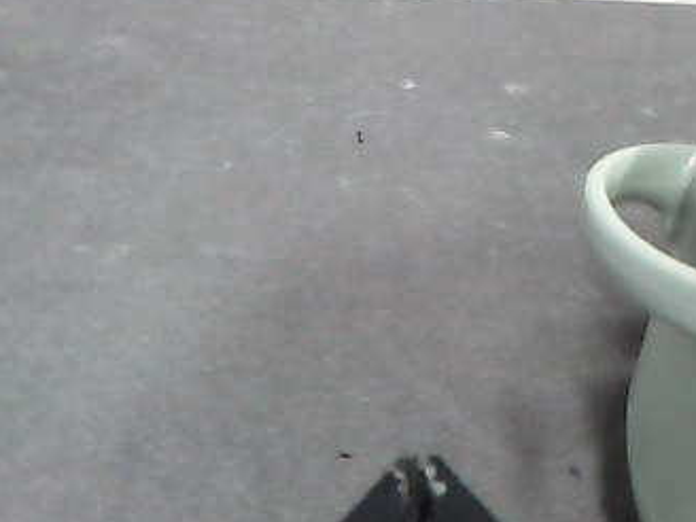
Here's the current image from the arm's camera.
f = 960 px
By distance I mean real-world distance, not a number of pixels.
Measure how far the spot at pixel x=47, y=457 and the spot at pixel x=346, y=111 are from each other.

approx. 29.6 cm

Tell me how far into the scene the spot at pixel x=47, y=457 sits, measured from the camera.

approx. 30.6 cm

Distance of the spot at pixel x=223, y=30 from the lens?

approx. 65.4 cm

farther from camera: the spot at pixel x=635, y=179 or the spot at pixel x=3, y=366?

the spot at pixel x=3, y=366

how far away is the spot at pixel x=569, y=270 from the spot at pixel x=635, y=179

approx. 18.9 cm

